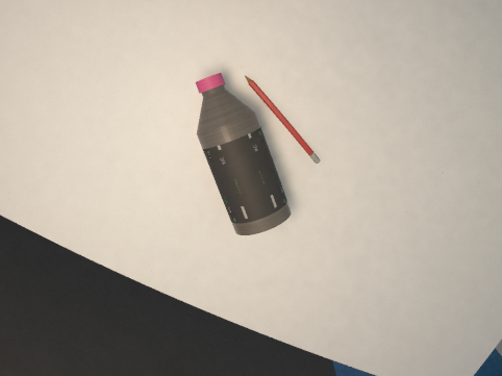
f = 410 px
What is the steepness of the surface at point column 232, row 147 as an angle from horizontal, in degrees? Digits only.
1
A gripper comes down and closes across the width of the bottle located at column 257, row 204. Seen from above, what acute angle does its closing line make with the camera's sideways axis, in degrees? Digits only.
19
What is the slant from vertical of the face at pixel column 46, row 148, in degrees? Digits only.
90
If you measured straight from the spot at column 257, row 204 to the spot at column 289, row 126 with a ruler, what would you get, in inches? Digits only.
4.1
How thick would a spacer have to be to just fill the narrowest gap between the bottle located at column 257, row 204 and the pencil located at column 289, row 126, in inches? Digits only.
0.9
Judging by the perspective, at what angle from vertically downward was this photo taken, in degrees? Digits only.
14
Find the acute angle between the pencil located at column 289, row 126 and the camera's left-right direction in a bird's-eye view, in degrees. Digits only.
50
